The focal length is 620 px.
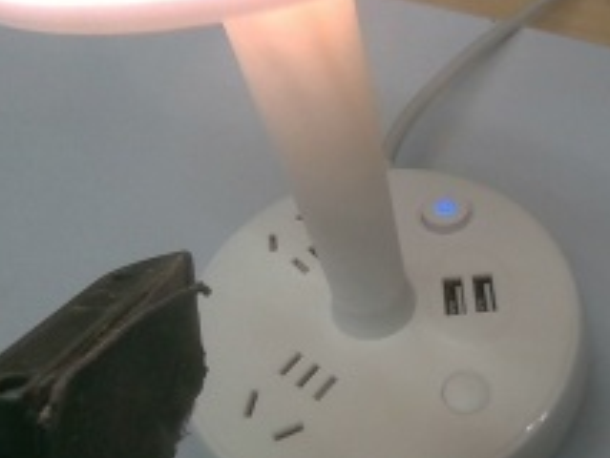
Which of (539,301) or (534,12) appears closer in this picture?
(539,301)

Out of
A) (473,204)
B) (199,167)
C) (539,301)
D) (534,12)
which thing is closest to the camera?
(539,301)

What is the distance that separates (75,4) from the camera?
0.268 feet

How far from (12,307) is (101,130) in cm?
10.3

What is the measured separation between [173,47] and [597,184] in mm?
241

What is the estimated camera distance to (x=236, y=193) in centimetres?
26.8

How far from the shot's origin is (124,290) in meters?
0.085

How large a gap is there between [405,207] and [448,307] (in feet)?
0.138

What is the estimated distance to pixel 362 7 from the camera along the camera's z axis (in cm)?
35.1

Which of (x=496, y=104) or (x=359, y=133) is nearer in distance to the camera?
(x=359, y=133)

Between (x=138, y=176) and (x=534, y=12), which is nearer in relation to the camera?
(x=138, y=176)

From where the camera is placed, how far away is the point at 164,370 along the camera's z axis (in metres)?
0.085

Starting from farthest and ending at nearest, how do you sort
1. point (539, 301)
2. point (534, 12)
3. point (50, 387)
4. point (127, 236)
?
point (534, 12) → point (127, 236) → point (539, 301) → point (50, 387)

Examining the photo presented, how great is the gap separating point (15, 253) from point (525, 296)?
0.671 feet

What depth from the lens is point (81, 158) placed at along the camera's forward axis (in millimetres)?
307

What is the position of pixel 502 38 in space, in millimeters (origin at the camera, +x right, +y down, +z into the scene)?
(98, -95, 301)

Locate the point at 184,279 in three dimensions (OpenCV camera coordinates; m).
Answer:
(-0.016, 0.007, 0.091)

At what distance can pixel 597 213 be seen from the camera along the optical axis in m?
0.217

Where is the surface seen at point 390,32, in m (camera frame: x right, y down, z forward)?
(0.046, -0.103, 0.327)

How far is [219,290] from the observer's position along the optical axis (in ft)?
0.638

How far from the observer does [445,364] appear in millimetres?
158

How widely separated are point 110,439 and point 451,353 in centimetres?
10.5

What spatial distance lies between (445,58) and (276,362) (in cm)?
19.4
